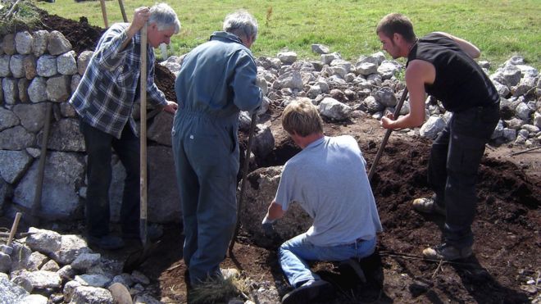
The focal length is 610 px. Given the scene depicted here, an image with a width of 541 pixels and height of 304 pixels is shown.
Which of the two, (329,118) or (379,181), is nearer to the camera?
(379,181)

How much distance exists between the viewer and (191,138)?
4.25 metres

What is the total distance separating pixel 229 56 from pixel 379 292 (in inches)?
80.5

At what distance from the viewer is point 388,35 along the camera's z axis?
4.52 meters

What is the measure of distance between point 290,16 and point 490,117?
417 inches

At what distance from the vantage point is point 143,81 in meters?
4.83

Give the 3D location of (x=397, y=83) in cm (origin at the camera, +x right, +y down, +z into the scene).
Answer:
(176, -94, 850)

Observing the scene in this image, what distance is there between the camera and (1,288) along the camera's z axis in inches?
151

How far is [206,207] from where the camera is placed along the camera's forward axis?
4414 mm

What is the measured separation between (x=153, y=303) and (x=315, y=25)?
9891 millimetres

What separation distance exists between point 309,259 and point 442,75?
1653mm

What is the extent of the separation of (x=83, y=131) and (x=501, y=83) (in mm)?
5605

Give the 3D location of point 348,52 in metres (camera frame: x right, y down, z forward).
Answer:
(1.38, -1.76, 10.80)

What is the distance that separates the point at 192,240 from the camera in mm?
4746

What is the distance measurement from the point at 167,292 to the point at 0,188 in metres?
2.42

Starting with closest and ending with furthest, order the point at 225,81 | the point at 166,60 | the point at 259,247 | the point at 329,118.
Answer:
the point at 225,81 < the point at 259,247 < the point at 329,118 < the point at 166,60

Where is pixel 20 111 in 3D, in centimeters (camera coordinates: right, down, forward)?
(-247, -41, 608)

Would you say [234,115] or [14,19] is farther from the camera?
[14,19]

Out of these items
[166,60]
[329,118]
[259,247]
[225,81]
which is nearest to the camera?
[225,81]

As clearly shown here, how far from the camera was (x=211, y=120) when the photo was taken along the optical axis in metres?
4.24

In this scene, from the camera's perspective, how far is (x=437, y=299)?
14.6 ft

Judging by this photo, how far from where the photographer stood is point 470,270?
472 cm

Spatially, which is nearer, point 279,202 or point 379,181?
point 279,202
